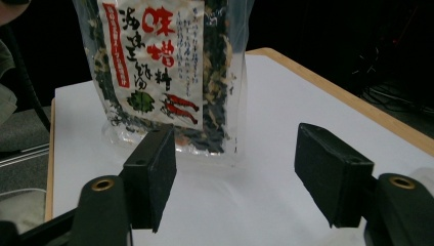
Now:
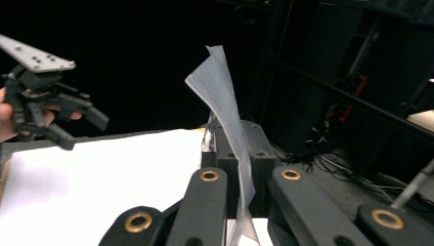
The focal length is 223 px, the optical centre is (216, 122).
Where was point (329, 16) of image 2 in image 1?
out of view
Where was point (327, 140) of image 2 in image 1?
[376, 70]
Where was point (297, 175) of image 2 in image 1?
on the gripper
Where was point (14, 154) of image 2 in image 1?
[56, 90]
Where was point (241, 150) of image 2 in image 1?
moved
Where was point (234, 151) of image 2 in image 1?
moved
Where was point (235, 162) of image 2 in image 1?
on the gripper
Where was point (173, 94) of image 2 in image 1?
hidden
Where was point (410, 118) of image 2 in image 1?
out of view
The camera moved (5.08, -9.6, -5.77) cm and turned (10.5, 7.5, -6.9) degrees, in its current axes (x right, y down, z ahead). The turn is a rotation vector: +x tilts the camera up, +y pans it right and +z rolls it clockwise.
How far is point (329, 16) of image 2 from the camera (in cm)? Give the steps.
In image 1: out of view, so can't triangulate
Estimated depth ≈ 132.3 cm
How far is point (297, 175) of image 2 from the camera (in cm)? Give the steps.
In image 1: it moves with the camera, so can't triangulate
Estimated depth ≈ 7.2 cm
